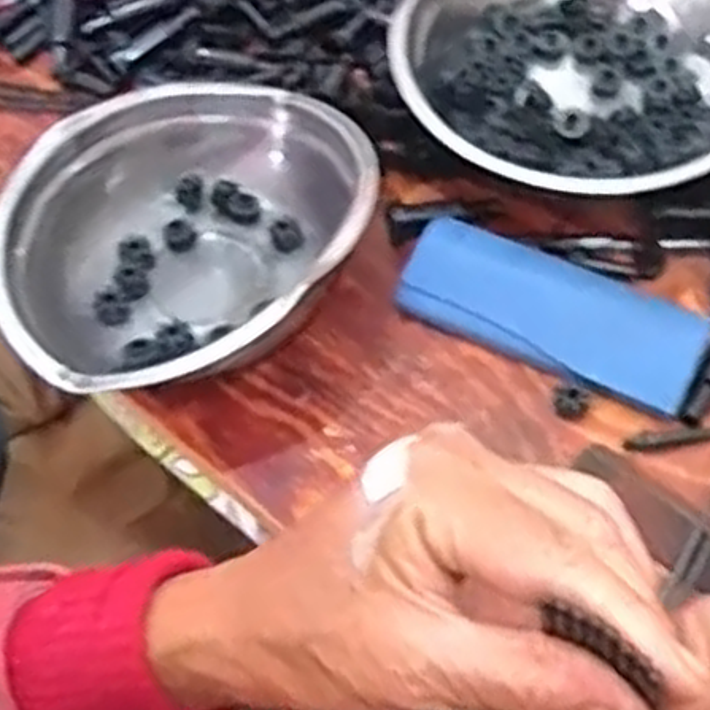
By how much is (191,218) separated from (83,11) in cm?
21.1

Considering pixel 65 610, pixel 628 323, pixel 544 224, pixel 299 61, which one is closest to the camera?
pixel 65 610

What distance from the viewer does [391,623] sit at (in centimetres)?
30.3

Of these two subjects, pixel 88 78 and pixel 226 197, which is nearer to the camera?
pixel 226 197

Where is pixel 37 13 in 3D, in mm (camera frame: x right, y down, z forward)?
(-220, -237, 794)

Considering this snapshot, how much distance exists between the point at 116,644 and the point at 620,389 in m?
0.32

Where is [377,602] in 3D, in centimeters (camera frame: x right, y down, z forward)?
(0.6, 6.5, 30.6)

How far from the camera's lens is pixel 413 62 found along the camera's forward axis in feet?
2.19

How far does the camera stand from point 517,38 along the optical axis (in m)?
0.71

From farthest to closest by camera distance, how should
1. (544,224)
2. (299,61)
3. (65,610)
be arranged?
(299,61) → (544,224) → (65,610)

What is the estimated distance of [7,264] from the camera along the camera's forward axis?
23.59 inches

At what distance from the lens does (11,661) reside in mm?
349

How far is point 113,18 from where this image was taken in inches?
30.63

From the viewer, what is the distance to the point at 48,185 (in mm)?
629

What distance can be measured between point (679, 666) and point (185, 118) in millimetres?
479

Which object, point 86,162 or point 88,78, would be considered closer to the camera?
point 86,162

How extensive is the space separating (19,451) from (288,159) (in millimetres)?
485

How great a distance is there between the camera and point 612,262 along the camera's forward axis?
631 millimetres

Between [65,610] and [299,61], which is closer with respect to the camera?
[65,610]

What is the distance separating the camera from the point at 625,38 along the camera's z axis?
27.29 inches

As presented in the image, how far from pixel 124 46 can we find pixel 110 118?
5.23 inches

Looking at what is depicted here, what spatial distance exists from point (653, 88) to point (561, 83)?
0.06 metres

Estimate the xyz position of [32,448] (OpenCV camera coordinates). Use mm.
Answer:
(-283, 81, 1034)
